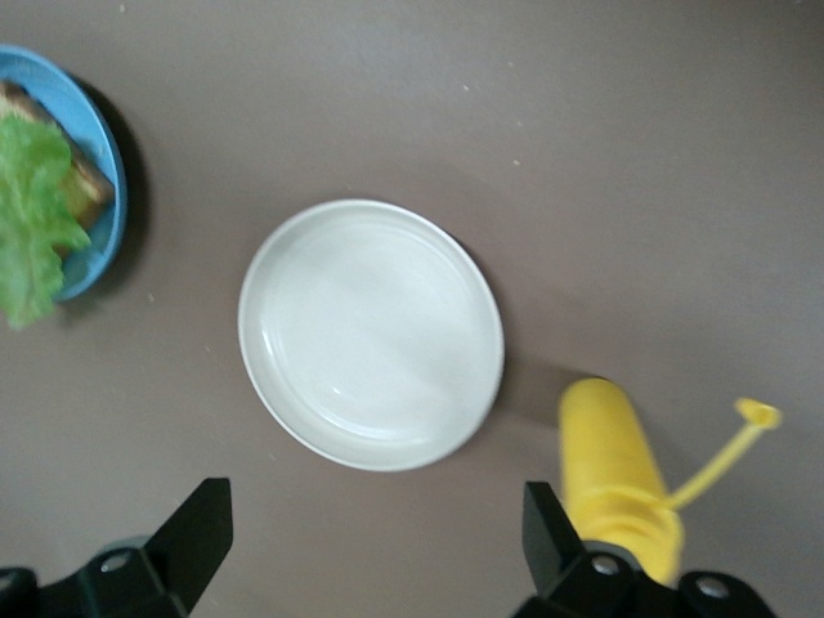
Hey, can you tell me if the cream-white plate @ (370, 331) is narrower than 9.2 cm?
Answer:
No.
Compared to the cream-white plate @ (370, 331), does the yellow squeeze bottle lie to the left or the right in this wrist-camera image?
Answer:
Right.
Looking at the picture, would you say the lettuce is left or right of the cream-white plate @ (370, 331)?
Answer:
Left.
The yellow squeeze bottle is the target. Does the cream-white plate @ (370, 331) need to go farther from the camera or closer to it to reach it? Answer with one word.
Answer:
Closer.
